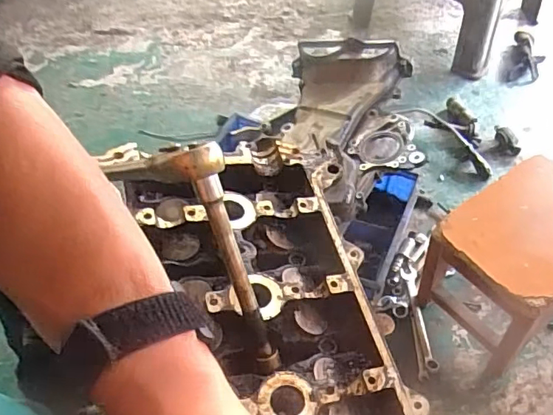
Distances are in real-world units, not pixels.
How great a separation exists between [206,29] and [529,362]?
1.230m

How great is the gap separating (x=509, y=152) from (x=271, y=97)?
0.599m

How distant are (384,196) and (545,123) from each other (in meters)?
0.540

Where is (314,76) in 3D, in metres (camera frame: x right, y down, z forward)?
(0.083, -0.247, 1.041)

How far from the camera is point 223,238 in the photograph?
0.348 metres

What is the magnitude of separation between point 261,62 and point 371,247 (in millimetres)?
678

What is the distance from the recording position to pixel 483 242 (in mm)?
778

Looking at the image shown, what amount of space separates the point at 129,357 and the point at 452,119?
1169 mm

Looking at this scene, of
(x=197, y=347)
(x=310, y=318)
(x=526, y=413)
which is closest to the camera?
(x=197, y=347)

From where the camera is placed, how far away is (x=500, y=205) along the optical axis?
82.2cm

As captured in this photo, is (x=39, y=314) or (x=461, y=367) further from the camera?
(x=461, y=367)

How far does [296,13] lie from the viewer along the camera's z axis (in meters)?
1.574

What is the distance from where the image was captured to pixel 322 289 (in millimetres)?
412

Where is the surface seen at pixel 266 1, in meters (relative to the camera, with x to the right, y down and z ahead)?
(-0.008, -0.588, 1.638)

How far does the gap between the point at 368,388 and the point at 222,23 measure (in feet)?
4.591

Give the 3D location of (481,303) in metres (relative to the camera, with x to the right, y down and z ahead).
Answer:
(0.414, 0.194, 0.954)

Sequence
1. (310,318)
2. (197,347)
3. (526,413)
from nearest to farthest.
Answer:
1. (197,347)
2. (310,318)
3. (526,413)

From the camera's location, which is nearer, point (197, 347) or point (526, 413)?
point (197, 347)

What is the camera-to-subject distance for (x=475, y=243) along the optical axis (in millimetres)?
774

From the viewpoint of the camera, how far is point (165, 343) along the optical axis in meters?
0.232

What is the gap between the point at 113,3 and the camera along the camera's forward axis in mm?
1602

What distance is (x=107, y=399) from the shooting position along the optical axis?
226 millimetres
